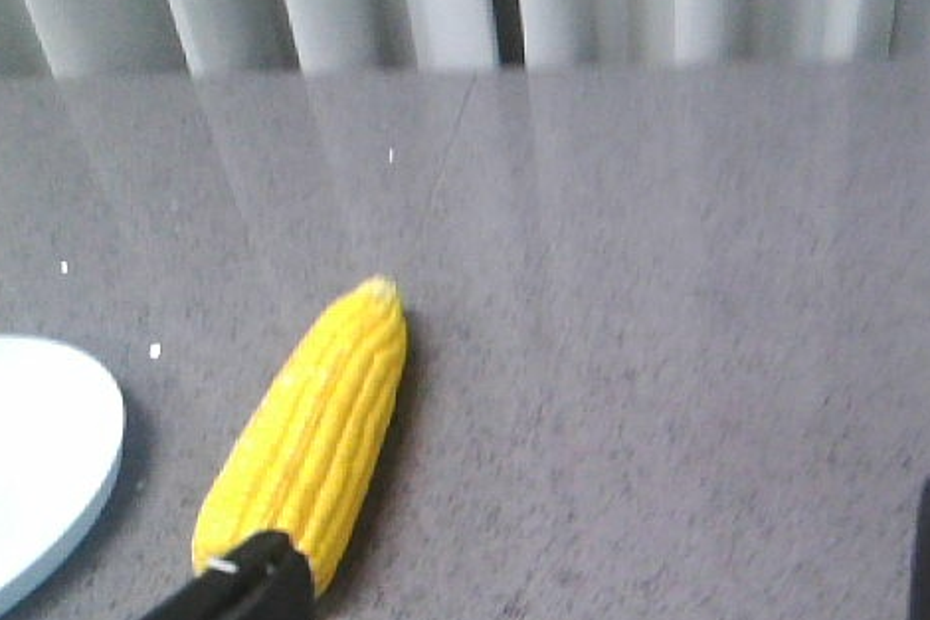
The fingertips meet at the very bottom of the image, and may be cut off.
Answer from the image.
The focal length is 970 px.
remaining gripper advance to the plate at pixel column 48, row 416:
11.5 inches.
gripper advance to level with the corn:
8.1 inches.
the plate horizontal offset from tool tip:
Left by 9.7 inches.
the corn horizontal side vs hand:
Left.
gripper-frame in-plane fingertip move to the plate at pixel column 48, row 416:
Left by 9.7 inches, down by 4.7 inches.
